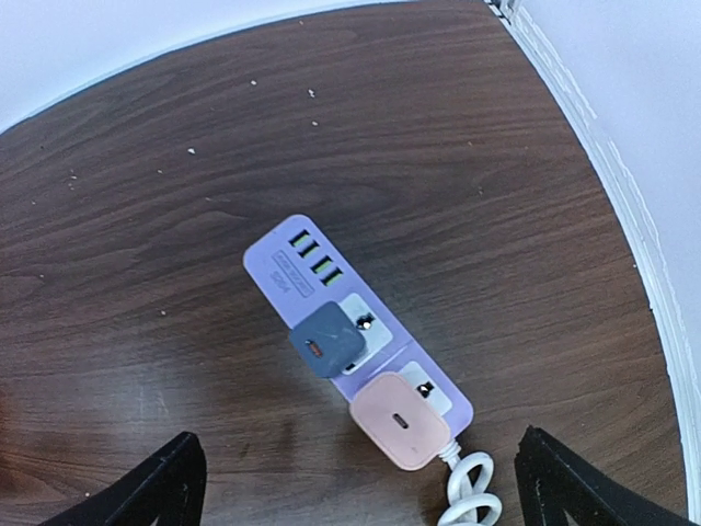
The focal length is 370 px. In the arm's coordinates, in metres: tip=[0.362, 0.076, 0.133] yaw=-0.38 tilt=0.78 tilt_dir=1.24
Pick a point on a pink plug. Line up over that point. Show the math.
Pink plug: at (401, 422)
Spot straight below the gripper: (369, 438)
Offset right in the image: about 0.014 m
Offset up in the image: about 0.006 m
Image right, in the arm's axes = (cos(yaw), sin(yaw)) = (cos(-0.38), sin(-0.38)) = (0.929, -0.371)
Image up, in the arm's axes = (-sin(yaw), cos(yaw)) = (0.371, 0.929)
Move = offset right * image right + offset up * image up = 0.014 * (0.929, -0.371) + 0.006 * (0.371, 0.929) = (0.015, 0.000) m
Goal = tip + move = (0.362, 0.076) + (0.015, 0.000) = (0.377, 0.076) m
Distance to move = sqrt(0.015^2 + 0.000^2) = 0.015 m
Lined up to begin with (within 0.02 m)? 0.015 < 0.02, so yes
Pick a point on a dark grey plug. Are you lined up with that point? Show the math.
Dark grey plug: at (330, 342)
Spot straight below the gripper: (369, 438)
Offset right in the image: about -0.017 m
Offset up in the image: about 0.043 m
Image right, in the arm's axes = (cos(yaw), sin(yaw)) = (cos(-0.38), sin(-0.38)) = (0.929, -0.371)
Image up, in the arm's axes = (-sin(yaw), cos(yaw)) = (0.371, 0.929)
Move = offset right * image right + offset up * image up = -0.017 * (0.929, -0.371) + 0.043 * (0.371, 0.929) = (0.000, 0.046) m
Goal = tip + move = (0.362, 0.076) + (0.000, 0.046) = (0.362, 0.122) m
Distance to move = sqrt(0.000^2 + 0.046^2) = 0.046 m
Lined up (within 0.02 m)? 0.046 >= 0.02, so no
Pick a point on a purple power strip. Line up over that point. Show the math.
Purple power strip: at (287, 265)
Spot straight below the gripper: (369, 438)
Offset right in the image: about -0.046 m
Offset up in the image: about 0.091 m
Image right, in the arm's axes = (cos(yaw), sin(yaw)) = (cos(-0.38), sin(-0.38)) = (0.929, -0.371)
Image up, in the arm's axes = (-sin(yaw), cos(yaw)) = (0.371, 0.929)
Move = offset right * image right + offset up * image up = -0.046 * (0.929, -0.371) + 0.091 * (0.371, 0.929) = (-0.009, 0.102) m
Goal = tip + move = (0.362, 0.076) + (-0.009, 0.102) = (0.353, 0.178) m
Distance to move = sqrt((-0.009)^2 + 0.102^2) = 0.102 m
Lined up to begin with (within 0.02 m)? 0.102 >= 0.02, so no
